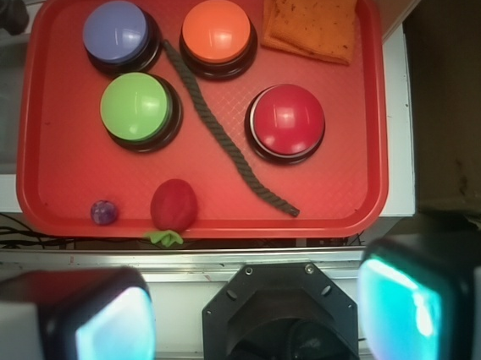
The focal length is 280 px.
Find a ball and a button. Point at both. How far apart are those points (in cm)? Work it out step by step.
Ball: at (104, 213), depth ~ 28.1 cm
Button: at (119, 32), depth ~ 28.6 cm
Offset in the image plane ~ 19.2 cm
Depth offset = 28.6 - 28.1 = 0.5 cm
Distance = sqrt(offset in the image plane**2 + depth offset**2) = sqrt(19.2**2 + 0.5**2) = 19.2 cm
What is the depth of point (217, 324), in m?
0.257
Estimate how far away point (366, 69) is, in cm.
32.4
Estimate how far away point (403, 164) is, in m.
0.326
